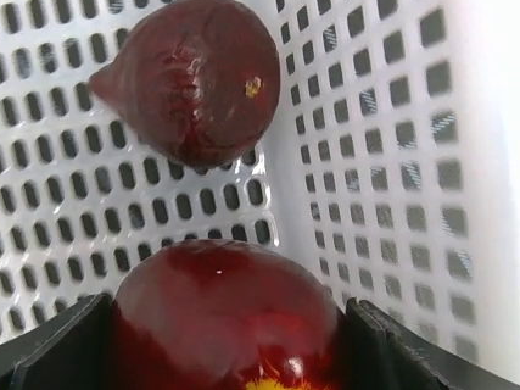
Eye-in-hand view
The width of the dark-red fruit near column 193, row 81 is 0.049 m.
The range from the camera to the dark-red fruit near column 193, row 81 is 0.136 m.
